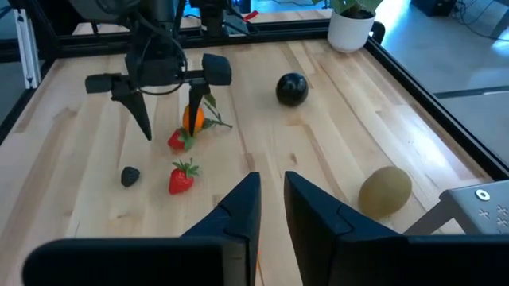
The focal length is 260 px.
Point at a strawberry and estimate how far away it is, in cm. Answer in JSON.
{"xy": [180, 178], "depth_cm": 33.7}
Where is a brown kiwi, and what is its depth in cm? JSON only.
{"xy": [386, 189], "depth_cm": 31.0}
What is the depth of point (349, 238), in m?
0.06
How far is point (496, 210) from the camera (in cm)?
19.0
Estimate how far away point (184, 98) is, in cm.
48.9
